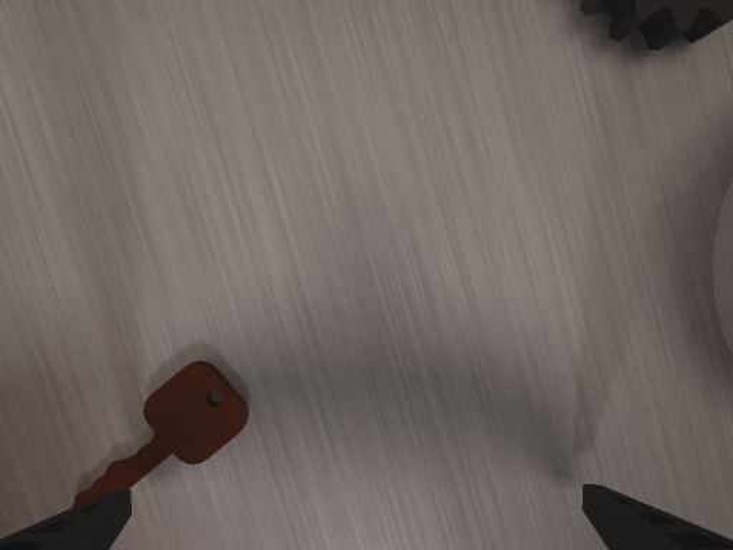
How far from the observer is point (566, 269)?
12.1cm

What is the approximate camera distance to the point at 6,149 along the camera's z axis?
0.12 m

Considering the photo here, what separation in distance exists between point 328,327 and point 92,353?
61mm

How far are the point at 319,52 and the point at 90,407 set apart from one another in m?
0.11

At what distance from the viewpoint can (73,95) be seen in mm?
119

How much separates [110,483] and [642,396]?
137 mm

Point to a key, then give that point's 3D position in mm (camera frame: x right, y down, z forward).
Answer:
[179,427], at (-47, 38, 121)

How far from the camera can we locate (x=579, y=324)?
12.2 centimetres

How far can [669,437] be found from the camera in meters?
0.12

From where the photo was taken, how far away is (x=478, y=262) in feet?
0.40

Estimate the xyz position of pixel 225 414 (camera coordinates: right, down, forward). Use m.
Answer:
(-0.035, 0.035, 0.121)

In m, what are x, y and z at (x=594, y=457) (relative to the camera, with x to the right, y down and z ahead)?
(0.059, 0.047, 0.124)

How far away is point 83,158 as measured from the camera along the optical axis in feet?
0.39

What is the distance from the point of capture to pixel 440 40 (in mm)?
118

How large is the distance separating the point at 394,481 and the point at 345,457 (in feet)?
0.05
